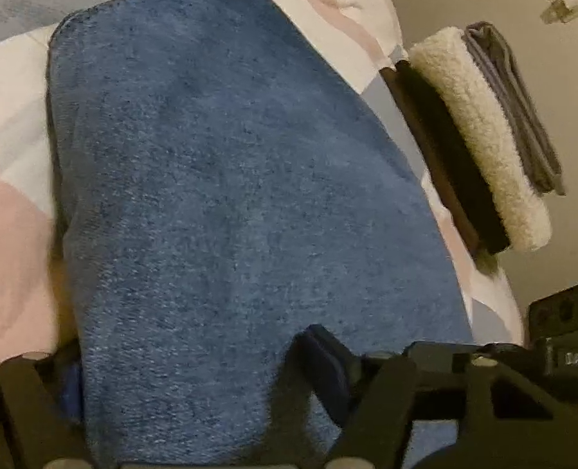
From the camera's viewpoint, the closer of the point at (301, 124) and the point at (247, 265) is the point at (247, 265).
Between the point at (103, 86) and the point at (103, 419), the one lying at greater depth is the point at (103, 86).
The range from the camera to the point at (461, 239) is 55.6 cm.
As far as I can tell, the point at (78, 78) is 13.5 cm from the camera.
Between the point at (247, 265) and the point at (301, 124), the distance is 7.3 cm.
The range from the camera to the point at (6, 164) is 12.4 cm.
As the crow flies, the point at (461, 239) to the point at (103, 86) is 50.3 cm.
